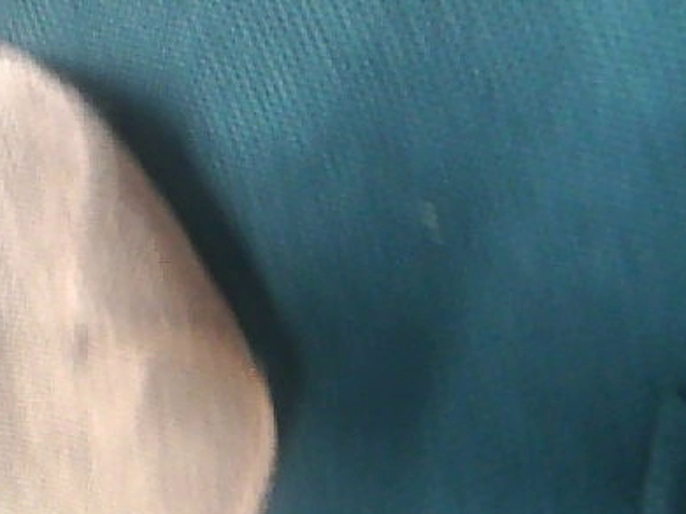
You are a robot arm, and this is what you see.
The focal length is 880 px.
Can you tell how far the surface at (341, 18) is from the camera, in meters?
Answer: The camera sees the surface at (341, 18) at a depth of 0.130 m.
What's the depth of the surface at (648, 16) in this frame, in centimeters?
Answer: Relative to the camera, the surface at (648, 16) sits at a depth of 11.6 cm.
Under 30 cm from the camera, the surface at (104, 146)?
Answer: Yep
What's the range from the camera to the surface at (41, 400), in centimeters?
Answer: The surface at (41, 400) lies at roughly 15.4 cm from the camera.
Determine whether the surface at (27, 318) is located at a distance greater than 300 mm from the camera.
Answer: Nope
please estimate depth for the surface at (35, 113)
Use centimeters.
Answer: Relative to the camera, the surface at (35, 113) sits at a depth of 14.9 cm.
